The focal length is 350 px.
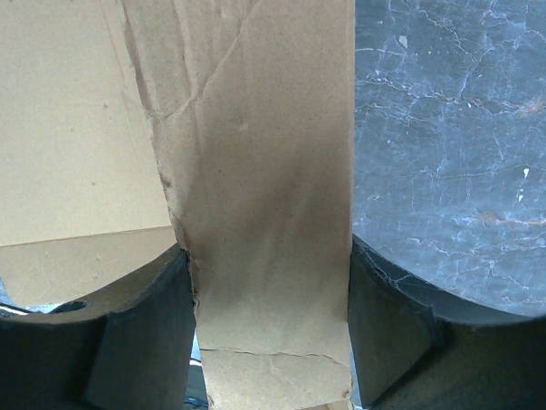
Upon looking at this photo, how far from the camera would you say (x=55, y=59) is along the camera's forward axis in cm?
24.7

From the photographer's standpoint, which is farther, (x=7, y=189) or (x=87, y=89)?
(x=7, y=189)

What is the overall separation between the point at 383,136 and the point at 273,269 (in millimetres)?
198

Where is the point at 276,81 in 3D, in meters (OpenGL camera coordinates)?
(0.001, 0.034, -0.096)

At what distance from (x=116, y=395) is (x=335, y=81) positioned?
0.090 meters

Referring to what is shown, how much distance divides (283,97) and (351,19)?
1.04 inches

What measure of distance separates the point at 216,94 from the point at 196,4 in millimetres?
22

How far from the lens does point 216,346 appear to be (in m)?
0.132

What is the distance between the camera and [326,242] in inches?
4.68

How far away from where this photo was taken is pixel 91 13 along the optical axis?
0.773ft

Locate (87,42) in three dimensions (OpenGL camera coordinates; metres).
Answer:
(-0.129, 0.113, -0.243)

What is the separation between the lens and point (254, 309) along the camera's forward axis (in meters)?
0.127

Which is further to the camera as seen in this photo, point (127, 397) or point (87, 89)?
point (87, 89)

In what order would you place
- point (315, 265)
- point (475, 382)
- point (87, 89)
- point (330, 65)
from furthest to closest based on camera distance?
point (87, 89) > point (315, 265) > point (330, 65) > point (475, 382)

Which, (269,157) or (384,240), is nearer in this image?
(269,157)

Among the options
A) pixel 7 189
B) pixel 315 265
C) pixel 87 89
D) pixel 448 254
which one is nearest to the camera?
pixel 315 265

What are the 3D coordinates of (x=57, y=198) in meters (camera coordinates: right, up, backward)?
(-0.181, 0.005, -0.296)

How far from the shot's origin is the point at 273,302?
12.7 cm

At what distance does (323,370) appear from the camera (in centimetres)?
14.1

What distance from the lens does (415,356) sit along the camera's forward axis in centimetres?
6.7

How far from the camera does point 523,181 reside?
30.3 cm

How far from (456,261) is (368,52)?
0.215 meters

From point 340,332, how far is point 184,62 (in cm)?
10.8
